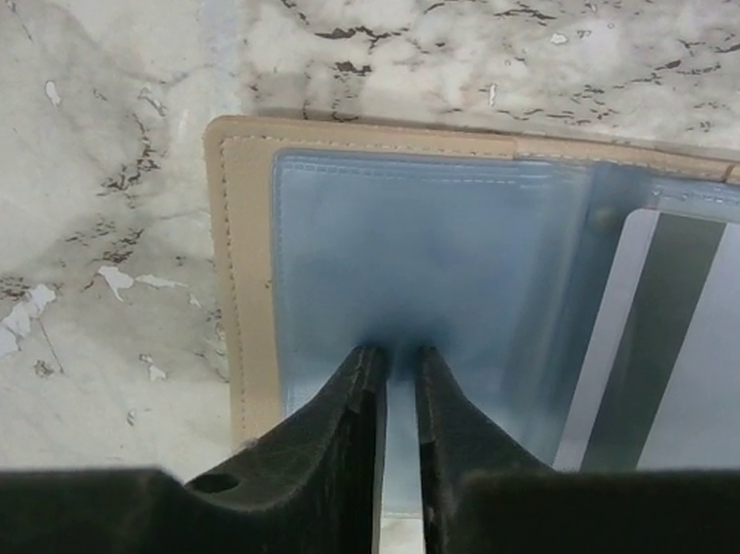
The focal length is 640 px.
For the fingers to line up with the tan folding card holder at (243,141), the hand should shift 32 millimeters left.
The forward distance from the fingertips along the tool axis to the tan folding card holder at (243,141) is 26 millimeters.
